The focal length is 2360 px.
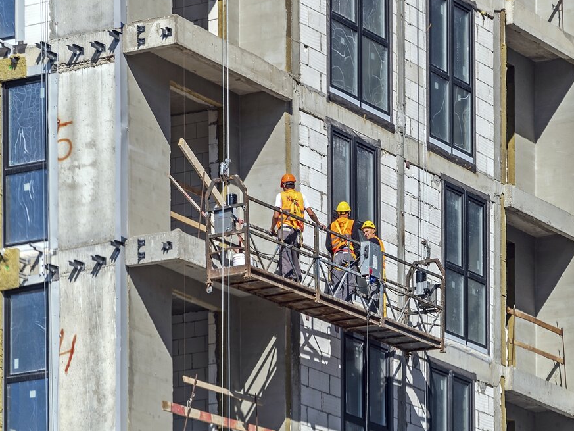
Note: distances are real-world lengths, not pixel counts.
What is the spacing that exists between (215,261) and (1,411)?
459cm

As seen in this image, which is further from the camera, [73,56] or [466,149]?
[466,149]

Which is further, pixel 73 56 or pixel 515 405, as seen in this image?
pixel 515 405

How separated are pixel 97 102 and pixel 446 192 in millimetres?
11029

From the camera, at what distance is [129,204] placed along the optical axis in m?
40.5

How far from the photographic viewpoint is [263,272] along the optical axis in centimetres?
4006

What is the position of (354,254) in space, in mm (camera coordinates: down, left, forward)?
(714, -1234, 43373)

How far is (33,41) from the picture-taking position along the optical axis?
4170cm

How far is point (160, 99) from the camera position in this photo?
137 feet

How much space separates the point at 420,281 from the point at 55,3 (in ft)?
29.9

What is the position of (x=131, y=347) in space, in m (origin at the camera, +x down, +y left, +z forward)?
(2.22, 2.62, 39.78)

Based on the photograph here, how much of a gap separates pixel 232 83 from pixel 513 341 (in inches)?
461

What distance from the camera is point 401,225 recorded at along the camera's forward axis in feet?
156

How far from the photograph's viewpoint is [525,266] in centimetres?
5462

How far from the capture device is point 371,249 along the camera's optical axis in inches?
1703

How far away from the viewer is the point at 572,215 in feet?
178

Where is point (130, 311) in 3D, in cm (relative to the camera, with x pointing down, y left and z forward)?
(163, 265, 3993)

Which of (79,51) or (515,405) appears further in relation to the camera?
(515,405)

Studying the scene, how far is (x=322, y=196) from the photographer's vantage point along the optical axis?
148 ft

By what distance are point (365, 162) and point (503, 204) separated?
19.8 ft

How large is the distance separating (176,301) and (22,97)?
5.62 m
